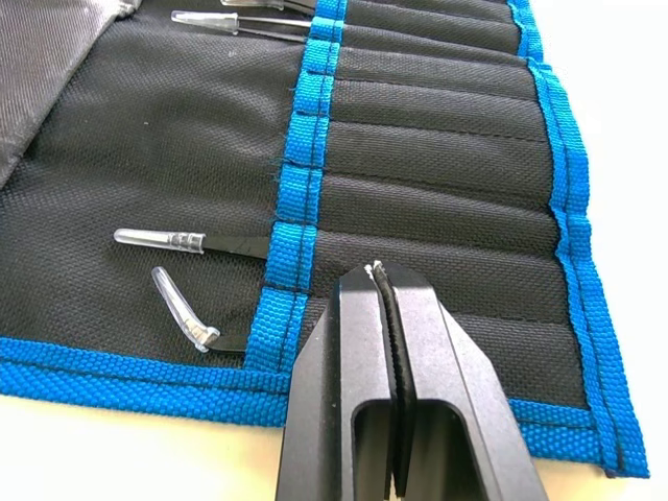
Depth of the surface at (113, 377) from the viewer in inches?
3.7
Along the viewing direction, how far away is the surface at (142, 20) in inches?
6.0
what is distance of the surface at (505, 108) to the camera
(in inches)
5.4
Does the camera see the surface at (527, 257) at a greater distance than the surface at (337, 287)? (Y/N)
Y.
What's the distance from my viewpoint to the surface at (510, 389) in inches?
3.8
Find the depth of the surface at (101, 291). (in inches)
4.0
